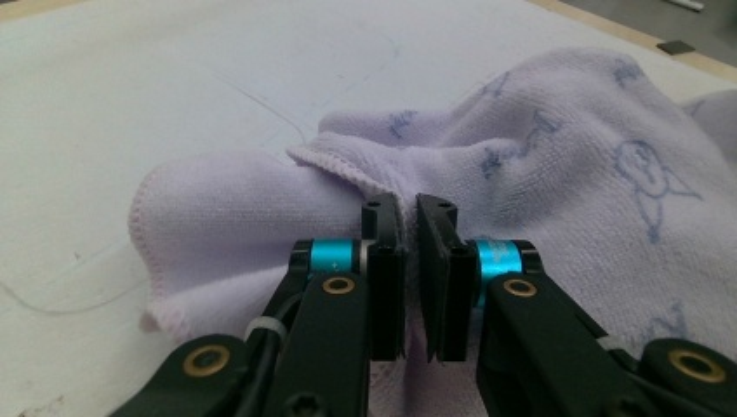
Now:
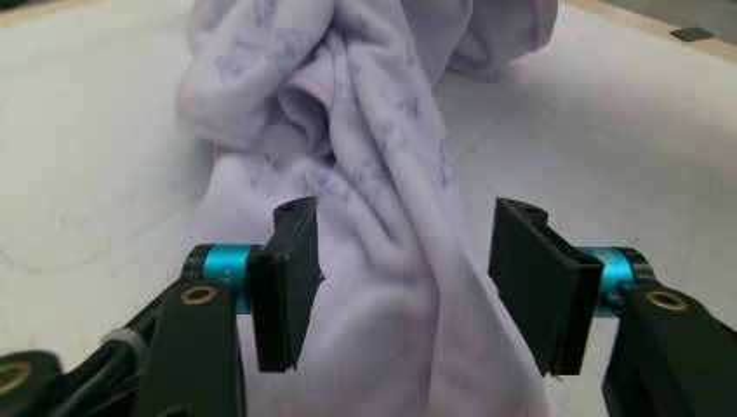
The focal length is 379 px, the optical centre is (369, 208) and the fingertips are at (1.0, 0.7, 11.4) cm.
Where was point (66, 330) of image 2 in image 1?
[100, 382]
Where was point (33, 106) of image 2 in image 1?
[27, 121]
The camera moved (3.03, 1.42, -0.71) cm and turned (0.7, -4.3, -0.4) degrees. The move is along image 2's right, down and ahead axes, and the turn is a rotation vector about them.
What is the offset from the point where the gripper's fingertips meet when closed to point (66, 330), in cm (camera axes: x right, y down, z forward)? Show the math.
Same point in image 1: (100, 382)
Lens distortion: small
Without the rotation = (100, 382) rotated by (-0.7, 4.3, 0.4) degrees = (138, 377)
Disparity in x = 138 - 66 = 72 px
Pixels from centre = 138 - 369 = -231 px
Depth = (focal length * move right - pixels from centre * move ahead) / disparity = (379 * 3.03 - (-231) * (-0.71)) / 72 = (1148.37 - 164.01) / 72 = 984.36 / 72 = 13.7 cm
Right of the camera ~ -11.1 cm
Down from the camera ~ 4.5 cm
From the fingertips = (right, down, depth) - fingertips = (-11.1, 4.5, 13.7) - (1.0, 0.7, 11.4) = (-12.1, 3.8, 2.3) cm
Between the fingers? no
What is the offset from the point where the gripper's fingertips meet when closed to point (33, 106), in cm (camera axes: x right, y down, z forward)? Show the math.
Same point in image 1: (27, 121)
Lens distortion: small
Without the rotation = (27, 121) rotated by (-0.7, 4.3, 0.4) degrees = (77, 129)
Disparity in x = 77 - 33 = 44 px
Pixels from centre = 77 - 369 = -292 px
Depth = (focal length * move right - pixels from centre * move ahead) / disparity = (379 * 3.03 - (-292) * (-0.71)) / 44 = (1148.37 - 207.32) / 44 = 941.05 / 44 = 21.4 cm
Right of the camera ~ -19.2 cm
Down from the camera ~ -5.8 cm
From the fingertips = (right, down, depth) - fingertips = (-19.2, -5.8, 21.4) - (1.0, 0.7, 11.4) = (-20.2, -6.5, 10.0) cm
Between the fingers? no
